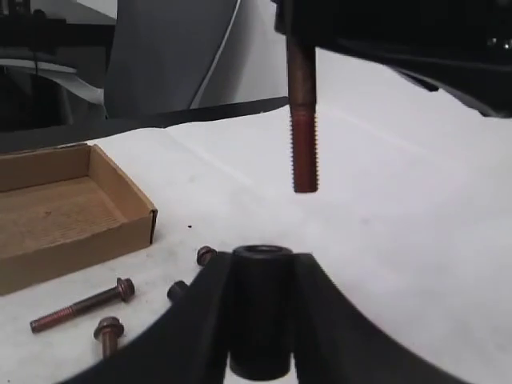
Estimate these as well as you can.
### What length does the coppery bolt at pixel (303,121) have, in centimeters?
around 4.8 cm

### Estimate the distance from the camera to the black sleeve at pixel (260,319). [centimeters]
Close to 10.3 cm.

